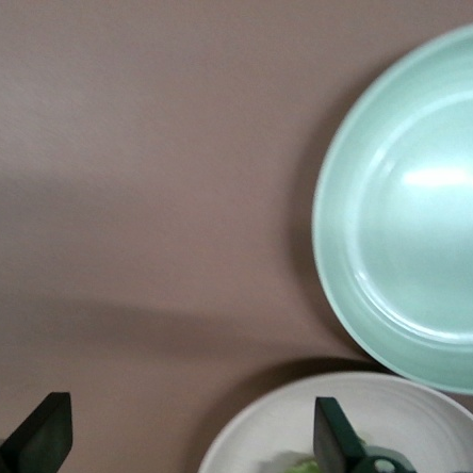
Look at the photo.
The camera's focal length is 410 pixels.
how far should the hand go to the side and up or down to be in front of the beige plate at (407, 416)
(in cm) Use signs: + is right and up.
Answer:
12.7, -4.2
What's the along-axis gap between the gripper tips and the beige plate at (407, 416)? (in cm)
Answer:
8.7
